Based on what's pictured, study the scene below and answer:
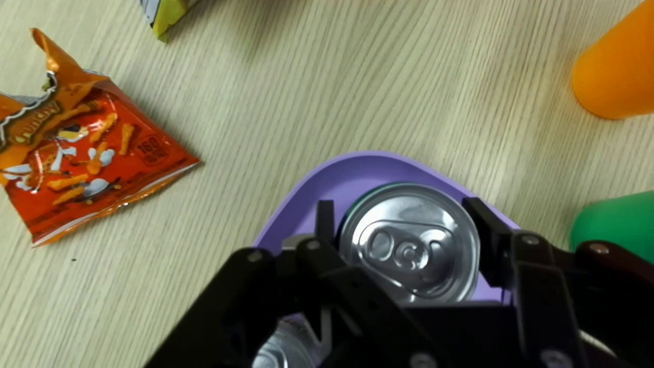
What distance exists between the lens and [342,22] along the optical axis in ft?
0.91

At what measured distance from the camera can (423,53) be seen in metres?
0.28

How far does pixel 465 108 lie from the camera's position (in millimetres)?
271

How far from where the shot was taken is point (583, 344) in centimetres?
7.6

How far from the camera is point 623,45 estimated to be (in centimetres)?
22.4

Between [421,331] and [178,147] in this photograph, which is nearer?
[421,331]

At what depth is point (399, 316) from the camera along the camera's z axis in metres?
0.08

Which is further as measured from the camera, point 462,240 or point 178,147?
point 178,147

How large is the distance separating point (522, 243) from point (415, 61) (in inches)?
7.33

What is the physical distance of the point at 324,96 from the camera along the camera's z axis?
27.1 centimetres

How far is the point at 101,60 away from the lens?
27.1cm

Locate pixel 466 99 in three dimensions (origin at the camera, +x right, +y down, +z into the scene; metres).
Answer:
(0.100, -0.061, 0.272)

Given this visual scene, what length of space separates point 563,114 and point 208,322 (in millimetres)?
282

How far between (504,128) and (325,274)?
0.22 metres

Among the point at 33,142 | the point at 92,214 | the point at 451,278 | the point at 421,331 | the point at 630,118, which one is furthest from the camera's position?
the point at 630,118

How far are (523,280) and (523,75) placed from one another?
0.738 feet

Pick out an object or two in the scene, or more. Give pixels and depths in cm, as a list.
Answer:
- can (408,243): 14.3 cm

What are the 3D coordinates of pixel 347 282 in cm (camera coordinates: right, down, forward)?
(0.5, 2.6, 9.7)
